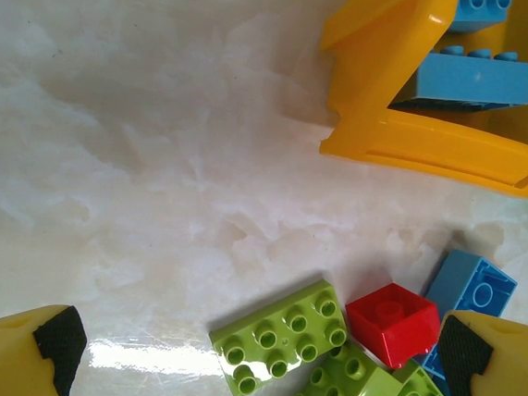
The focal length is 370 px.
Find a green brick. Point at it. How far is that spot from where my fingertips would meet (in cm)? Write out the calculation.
Where the fingertips would meet: pixel (259, 326), depth ≈ 9.4 cm
Green brick: pixel (284, 336), depth ≈ 17.1 cm
Forward = object depth − fingertip depth = 17.1 − 9.4 = 7.7 cm
Right of the fingertips ≈ 1.2 cm
Down from the fingertips ≈ 3.3 cm
Straight-line distance = √(forward² + right² + down²) = √(7.7² + 1.2² + 3.3²) = 8.5 cm
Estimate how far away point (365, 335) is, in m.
0.177
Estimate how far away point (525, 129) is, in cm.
18.2
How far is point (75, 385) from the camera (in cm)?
15.6
